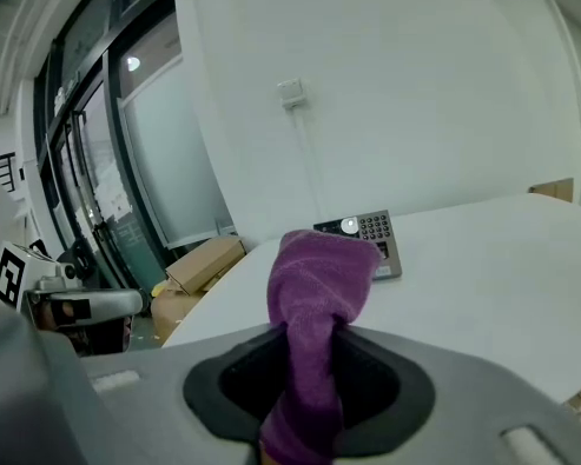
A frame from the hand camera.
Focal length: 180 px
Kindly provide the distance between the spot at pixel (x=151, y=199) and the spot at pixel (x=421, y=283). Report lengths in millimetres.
1699 millimetres

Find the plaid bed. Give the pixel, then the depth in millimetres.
no plaid bed visible

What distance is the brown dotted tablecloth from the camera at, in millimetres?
no brown dotted tablecloth in this image

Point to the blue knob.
no blue knob visible

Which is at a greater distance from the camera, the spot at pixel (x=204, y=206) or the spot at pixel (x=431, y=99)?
the spot at pixel (x=204, y=206)

